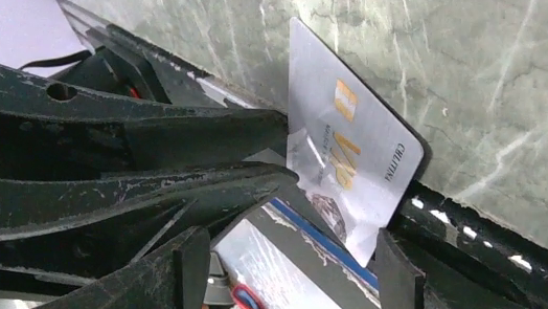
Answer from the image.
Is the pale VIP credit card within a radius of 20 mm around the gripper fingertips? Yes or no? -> No
